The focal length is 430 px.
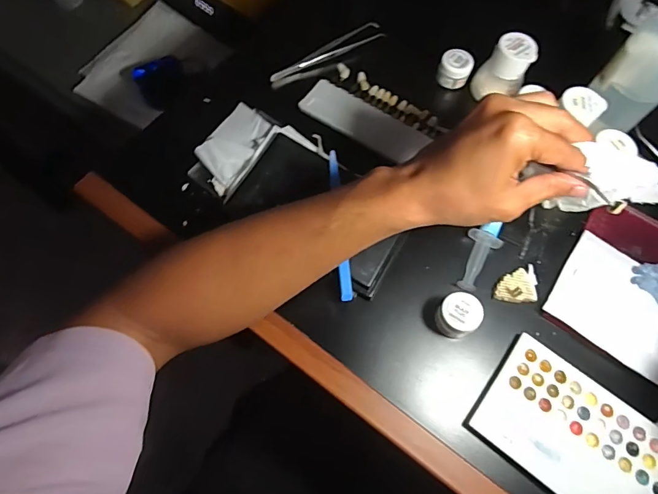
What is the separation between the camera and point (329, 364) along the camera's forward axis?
355 mm

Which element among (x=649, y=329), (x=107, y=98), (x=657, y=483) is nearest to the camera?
(x=657, y=483)

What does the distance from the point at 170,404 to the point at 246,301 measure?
31.8cm

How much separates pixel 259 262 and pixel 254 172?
4.85 inches

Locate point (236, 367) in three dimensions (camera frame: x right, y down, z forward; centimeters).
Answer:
(-12.8, 16.5, 58.5)

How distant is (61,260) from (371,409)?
0.940 metres

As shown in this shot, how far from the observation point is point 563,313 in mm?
373

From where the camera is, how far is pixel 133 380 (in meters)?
0.269

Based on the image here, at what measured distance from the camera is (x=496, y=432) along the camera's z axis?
1.090 ft

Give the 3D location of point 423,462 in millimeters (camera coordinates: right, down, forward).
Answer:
(73, 168, 333)

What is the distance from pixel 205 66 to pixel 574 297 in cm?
62.1

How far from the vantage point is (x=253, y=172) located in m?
0.400

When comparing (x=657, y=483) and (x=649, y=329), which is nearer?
(x=657, y=483)

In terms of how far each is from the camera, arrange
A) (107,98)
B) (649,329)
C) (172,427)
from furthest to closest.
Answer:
(107,98) → (172,427) → (649,329)

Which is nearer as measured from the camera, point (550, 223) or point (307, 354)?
point (307, 354)

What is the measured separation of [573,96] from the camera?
0.395m

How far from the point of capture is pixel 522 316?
1.231 feet

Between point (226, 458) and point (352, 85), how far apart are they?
48.3cm

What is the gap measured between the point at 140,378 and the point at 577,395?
0.333 metres

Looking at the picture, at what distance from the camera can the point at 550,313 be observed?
372mm

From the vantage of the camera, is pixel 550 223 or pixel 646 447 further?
pixel 550 223

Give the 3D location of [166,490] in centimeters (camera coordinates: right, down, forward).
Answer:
(-20.1, 29.9, 52.6)

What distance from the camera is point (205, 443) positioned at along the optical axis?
0.556m
